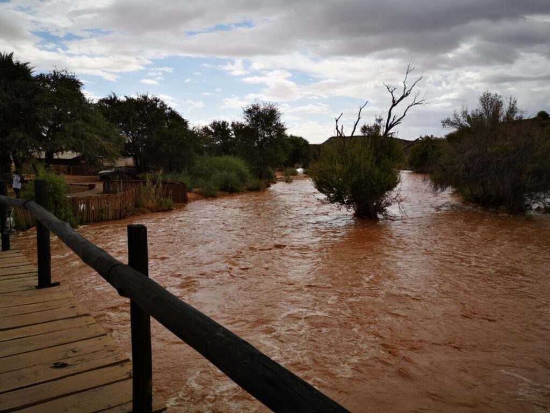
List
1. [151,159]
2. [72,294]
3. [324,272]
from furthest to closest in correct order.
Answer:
[151,159]
[324,272]
[72,294]

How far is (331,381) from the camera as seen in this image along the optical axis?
385 centimetres

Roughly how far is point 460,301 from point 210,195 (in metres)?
17.7

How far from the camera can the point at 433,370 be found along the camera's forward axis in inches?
160

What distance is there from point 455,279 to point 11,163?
2363 cm

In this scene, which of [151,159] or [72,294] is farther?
[151,159]

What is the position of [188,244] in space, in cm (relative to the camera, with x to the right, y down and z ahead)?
(-219, 97, 1020)

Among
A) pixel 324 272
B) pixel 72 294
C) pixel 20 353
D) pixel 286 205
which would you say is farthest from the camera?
pixel 286 205

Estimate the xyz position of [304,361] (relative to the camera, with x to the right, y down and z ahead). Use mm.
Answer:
(307, 1627, 4223)

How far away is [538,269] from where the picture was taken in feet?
26.0

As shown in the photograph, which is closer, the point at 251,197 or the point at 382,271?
the point at 382,271

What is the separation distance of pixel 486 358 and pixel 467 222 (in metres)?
10.5

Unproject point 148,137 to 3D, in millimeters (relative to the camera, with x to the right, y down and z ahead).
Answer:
(-9330, -5091, 29656)

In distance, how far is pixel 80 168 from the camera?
3766 cm

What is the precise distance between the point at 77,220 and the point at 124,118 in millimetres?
22725

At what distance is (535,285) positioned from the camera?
6.89 m

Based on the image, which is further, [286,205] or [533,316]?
[286,205]

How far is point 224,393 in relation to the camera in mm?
3658

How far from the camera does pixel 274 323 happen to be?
5.24 metres

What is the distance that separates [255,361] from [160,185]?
634 inches

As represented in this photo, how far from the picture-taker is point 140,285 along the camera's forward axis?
198 cm

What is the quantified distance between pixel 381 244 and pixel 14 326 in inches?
331

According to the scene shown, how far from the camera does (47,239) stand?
15.1ft
